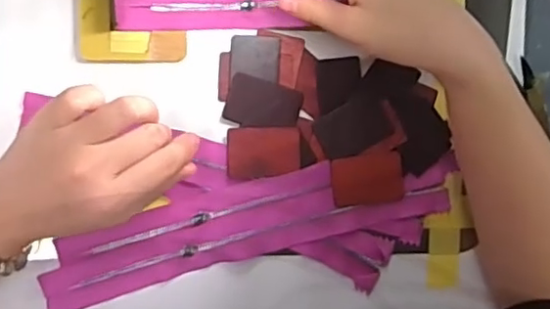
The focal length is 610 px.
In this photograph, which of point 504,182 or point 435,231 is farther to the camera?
point 435,231

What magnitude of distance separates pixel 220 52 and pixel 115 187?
0.145 metres

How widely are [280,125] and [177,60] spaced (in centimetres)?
8.5

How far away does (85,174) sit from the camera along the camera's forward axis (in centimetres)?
31.2

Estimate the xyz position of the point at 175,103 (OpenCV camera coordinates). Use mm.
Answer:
(-69, -36, 418)

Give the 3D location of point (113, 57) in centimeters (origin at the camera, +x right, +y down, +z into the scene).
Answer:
(-11.0, -6.6, 40.4)

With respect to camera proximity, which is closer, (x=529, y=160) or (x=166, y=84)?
(x=529, y=160)

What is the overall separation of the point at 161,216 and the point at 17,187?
0.110 meters

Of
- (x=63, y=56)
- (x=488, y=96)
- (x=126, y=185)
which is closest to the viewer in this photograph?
(x=126, y=185)

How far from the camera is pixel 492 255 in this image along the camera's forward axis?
17.31 inches

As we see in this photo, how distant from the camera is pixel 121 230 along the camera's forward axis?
0.415 meters

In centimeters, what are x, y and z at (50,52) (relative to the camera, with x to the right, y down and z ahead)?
(-15.2, -6.9, 40.1)

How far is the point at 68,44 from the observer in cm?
40.4

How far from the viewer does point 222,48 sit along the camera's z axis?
42.3 cm

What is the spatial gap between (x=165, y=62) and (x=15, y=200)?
13.9 centimetres

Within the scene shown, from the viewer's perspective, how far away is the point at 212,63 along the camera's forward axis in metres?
0.421

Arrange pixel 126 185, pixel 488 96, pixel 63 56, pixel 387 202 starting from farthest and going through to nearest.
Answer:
pixel 387 202
pixel 63 56
pixel 488 96
pixel 126 185

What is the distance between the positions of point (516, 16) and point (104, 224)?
0.344 m

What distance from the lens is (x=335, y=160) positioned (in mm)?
439

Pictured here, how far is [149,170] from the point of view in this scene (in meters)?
0.329

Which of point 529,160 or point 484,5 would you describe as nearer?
point 529,160

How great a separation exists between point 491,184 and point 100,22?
0.277 meters

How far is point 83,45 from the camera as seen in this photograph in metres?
0.400
